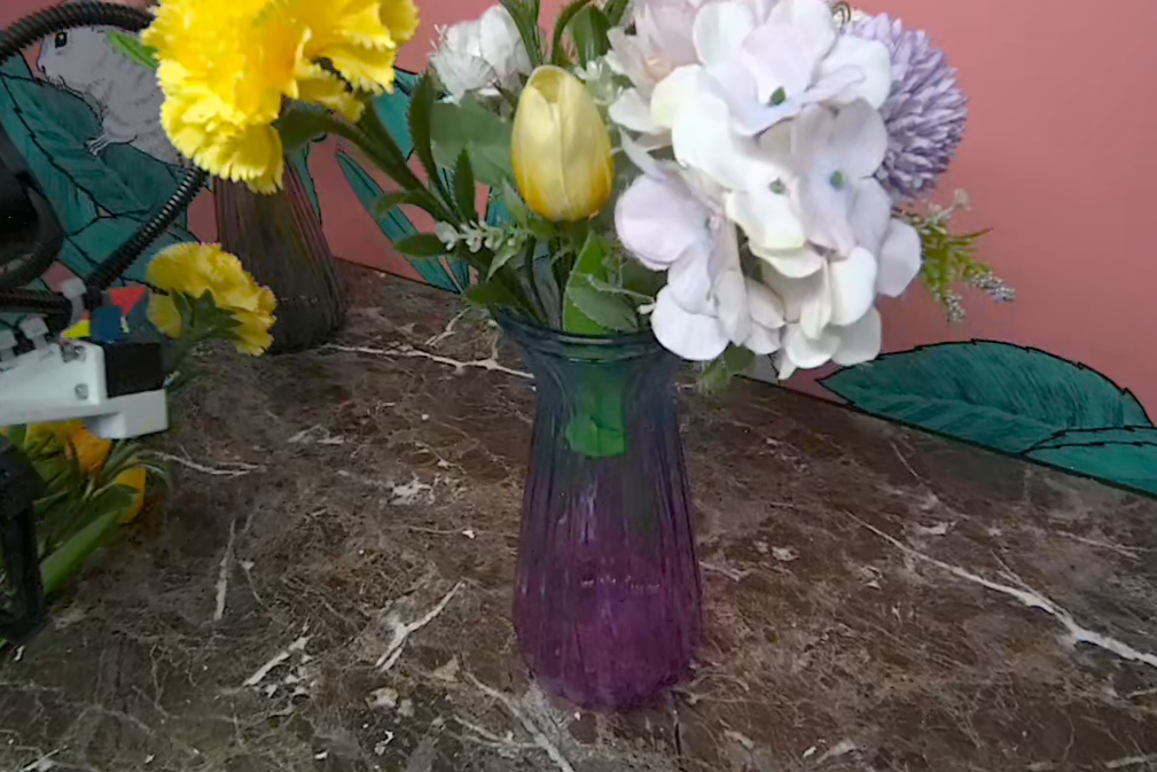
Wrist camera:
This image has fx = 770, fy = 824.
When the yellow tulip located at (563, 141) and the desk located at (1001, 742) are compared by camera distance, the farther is the desk.
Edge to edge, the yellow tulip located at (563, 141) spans 3.1 cm.
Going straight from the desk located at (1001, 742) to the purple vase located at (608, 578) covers 22.4 cm.
